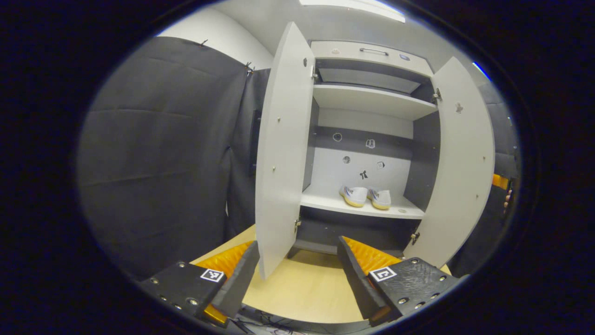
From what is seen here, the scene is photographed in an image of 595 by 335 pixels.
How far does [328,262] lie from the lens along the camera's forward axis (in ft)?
1.943

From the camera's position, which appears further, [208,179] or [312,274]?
[208,179]

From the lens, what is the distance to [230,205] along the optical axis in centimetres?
108.3

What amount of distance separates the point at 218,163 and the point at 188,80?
70.4cm

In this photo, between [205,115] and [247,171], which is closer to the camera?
[205,115]

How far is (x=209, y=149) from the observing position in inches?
34.51

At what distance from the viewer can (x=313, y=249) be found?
0.469 m

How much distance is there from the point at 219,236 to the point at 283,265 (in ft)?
2.349

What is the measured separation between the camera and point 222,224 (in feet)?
3.352

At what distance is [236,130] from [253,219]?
836mm

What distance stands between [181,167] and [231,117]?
561 mm

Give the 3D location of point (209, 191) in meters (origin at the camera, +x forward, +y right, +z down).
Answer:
(0.910, -0.617, 0.183)

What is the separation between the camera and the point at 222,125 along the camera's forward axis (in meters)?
0.938

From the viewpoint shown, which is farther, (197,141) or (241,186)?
(241,186)

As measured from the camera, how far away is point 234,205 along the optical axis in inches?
42.95

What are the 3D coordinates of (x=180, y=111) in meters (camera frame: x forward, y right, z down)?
(0.611, -0.690, -0.384)

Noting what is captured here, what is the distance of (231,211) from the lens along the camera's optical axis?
3.575 ft

